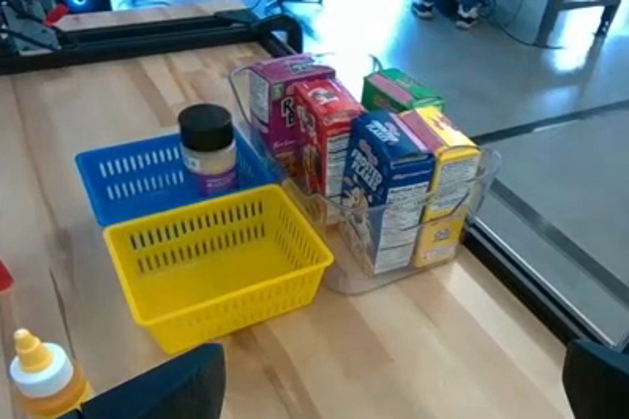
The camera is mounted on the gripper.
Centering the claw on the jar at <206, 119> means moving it 13.6 centimeters left and 3.4 centimeters up.
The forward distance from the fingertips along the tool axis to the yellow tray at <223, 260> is 35.0 centimeters.
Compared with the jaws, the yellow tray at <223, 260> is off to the left.
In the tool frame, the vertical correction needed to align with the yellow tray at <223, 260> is 8.8 centimeters down.
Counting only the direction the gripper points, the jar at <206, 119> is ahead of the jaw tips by 34.8 centimeters.
